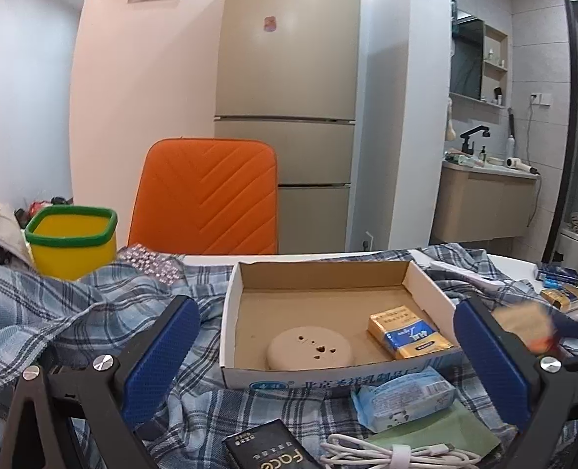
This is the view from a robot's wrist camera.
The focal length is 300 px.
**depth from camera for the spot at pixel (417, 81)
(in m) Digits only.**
1.10

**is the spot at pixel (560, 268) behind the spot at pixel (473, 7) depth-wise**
No.

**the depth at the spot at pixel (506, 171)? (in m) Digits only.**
1.32

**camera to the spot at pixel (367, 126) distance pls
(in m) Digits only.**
1.52

